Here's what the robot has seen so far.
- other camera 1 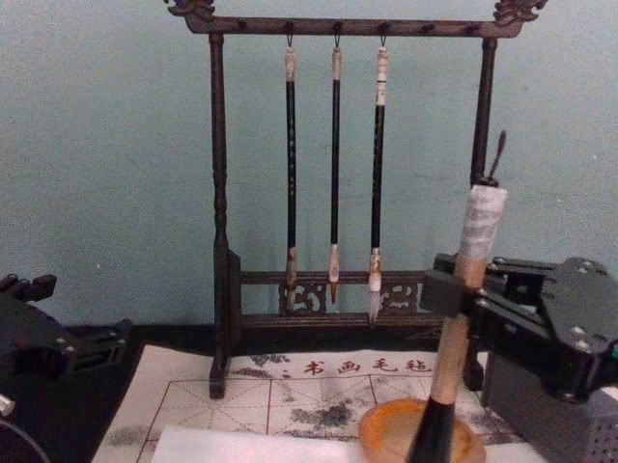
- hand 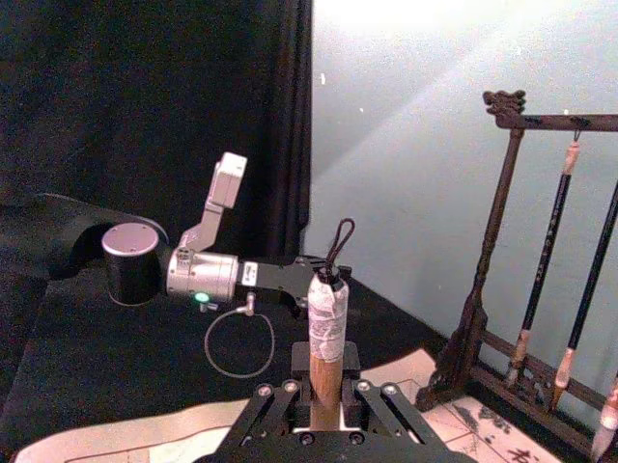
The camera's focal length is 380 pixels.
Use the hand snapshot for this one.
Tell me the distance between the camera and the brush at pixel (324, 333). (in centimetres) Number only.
12.8
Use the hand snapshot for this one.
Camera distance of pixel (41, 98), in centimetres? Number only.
80.0
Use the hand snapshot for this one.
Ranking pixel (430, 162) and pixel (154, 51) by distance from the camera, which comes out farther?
pixel (154, 51)
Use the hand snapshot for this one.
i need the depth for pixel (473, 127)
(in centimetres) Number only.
58.0
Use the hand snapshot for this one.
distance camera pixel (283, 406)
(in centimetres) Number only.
12.4
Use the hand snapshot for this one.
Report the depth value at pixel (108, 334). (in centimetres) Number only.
54.9
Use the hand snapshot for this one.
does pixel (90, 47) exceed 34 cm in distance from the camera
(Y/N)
Y
